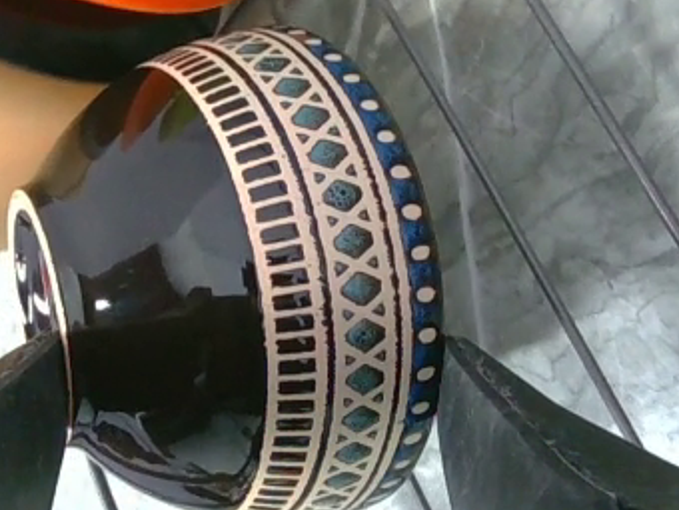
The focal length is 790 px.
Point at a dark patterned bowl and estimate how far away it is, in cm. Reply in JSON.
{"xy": [226, 259], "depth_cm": 12.9}
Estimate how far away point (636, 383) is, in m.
0.179
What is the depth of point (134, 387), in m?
0.134
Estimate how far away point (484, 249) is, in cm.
20.4
